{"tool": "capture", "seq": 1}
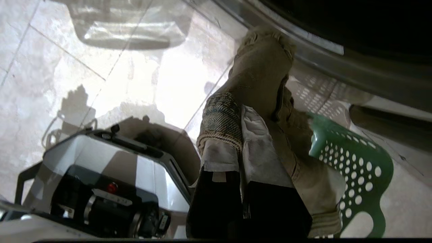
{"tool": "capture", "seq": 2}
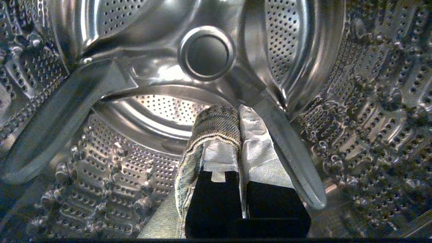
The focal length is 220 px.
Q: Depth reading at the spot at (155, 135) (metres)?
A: ~0.56 m
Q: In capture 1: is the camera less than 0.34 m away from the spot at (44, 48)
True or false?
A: false
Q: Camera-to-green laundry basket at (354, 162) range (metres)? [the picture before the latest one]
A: ~0.57 m
